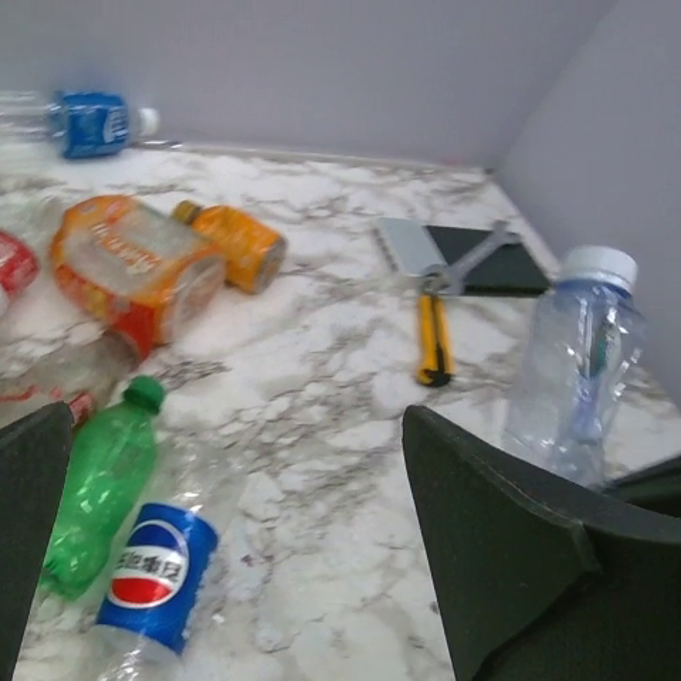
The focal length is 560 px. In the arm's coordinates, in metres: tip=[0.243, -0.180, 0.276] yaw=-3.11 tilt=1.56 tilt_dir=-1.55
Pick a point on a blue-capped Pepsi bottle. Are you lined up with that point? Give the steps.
Blue-capped Pepsi bottle: pixel (161, 575)
Going straight down, the gripper lands at: (139, 613)
Gap right in the picture ≈ 0.010 m
Gap up in the picture ≈ 0.022 m
Picture right, in the arm's axes = (cos(yaw), sin(yaw)) = (cos(-3.11), sin(-3.11)) = (-1.000, -0.032)
Picture up, in the arm's axes = (-sin(yaw), cos(yaw)) = (0.032, -1.000)
Move = gap right × picture right + gap up × picture up = 0.010 × (-1.000, -0.032) + 0.022 × (0.032, -1.000) = (-0.009, -0.022) m
New position = tip + move = (0.243, -0.180) + (-0.009, -0.022) = (0.234, -0.202) m
Length of the move = √((-0.009)² + (-0.022)²) = 0.024 m
Lined up (within 0.02 m)? 0.024 ≥ 0.02, so no
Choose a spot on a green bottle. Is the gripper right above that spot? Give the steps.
Green bottle: pixel (112, 454)
Going straight down, the gripper lands at: (139, 613)
Gap right in the picture ≈ -0.030 m
Gap up in the picture ≈ 0.096 m
Picture right, in the arm's axes = (cos(yaw), sin(yaw)) = (cos(-3.11), sin(-3.11)) = (-1.000, -0.032)
Picture up, in the arm's axes = (-sin(yaw), cos(yaw)) = (0.032, -1.000)
Move = gap right × picture right + gap up × picture up = -0.030 × (-1.000, -0.032) + 0.096 × (0.032, -1.000) = (0.033, -0.095) m
New position = tip + move = (0.243, -0.180) + (0.033, -0.095) = (0.276, -0.275) m
Length of the move = √(0.033² + (-0.095)²) = 0.101 m
Lined up (within 0.02 m)? 0.101 ≥ 0.02, so no
